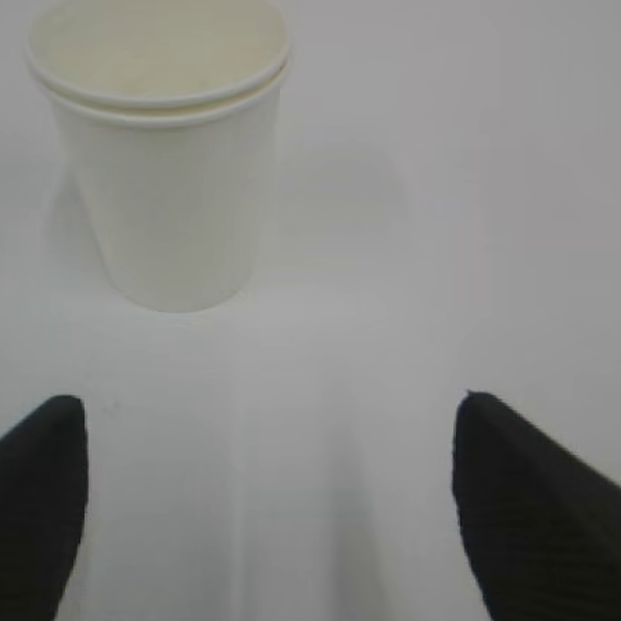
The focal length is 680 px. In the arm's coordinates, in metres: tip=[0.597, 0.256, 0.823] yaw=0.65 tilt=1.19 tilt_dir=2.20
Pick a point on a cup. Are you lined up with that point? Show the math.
Cup: at (161, 70)
Spot straight below the gripper: (254, 587)
Error right in the image ≈ -0.034 m
Error up in the image ≈ 0.135 m
Image right, in the arm's axes = (cos(yaw), sin(yaw)) = (cos(0.65), sin(0.65)) = (0.796, 0.605)
Image up, in the arm's axes = (-sin(yaw), cos(yaw)) = (-0.605, 0.796)
Move = error right × image right + error up × image up = -0.034 × (0.796, 0.605) + 0.135 × (-0.605, 0.796) = (-0.109, 0.087) m
Target = tip + move = (0.597, 0.256) + (-0.109, 0.087) = (0.488, 0.343) m
Distance to move = √((-0.109)² + 0.087²) = 0.139 m
Lined up (within 0.02 m)? 0.139 ≥ 0.02, so no
